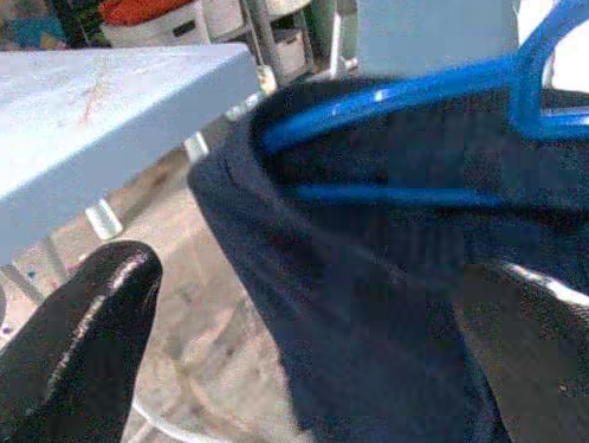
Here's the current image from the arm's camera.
Tell me the distance from the viewpoint to the spot at pixel 325,188. (in cm) Return JSON.
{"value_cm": 18.5}
The spot at pixel 164,371: more than 200 centimeters from the lens or not? Return JSON.
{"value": false}
Is the spot at pixel 340,18 nearer to the point the photo was taken from than the spot at pixel 2,100? Return JSON.
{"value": false}
Give me the depth of the spot at pixel 166,364. (in cm) Return JSON.
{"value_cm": 110.0}
